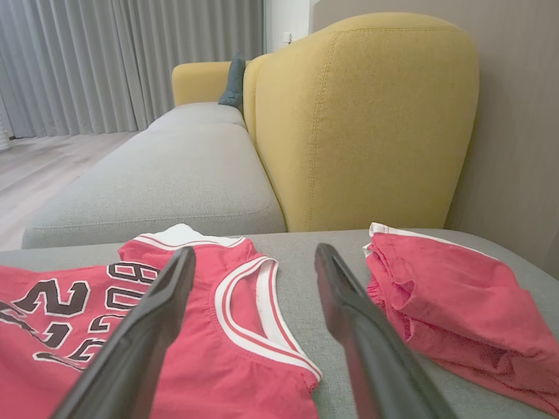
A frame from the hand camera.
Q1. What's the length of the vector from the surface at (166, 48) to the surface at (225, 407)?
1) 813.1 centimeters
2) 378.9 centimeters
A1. 2

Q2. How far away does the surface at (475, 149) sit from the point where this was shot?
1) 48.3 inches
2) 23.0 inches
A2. 2

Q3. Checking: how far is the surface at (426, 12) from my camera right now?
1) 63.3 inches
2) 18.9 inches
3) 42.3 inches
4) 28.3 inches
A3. 4

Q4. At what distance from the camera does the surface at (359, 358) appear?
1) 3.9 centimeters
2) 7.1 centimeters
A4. 2

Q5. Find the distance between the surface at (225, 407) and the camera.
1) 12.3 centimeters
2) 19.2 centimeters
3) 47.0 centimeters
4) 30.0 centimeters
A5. 2

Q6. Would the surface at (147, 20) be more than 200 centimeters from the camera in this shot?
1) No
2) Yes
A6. 2

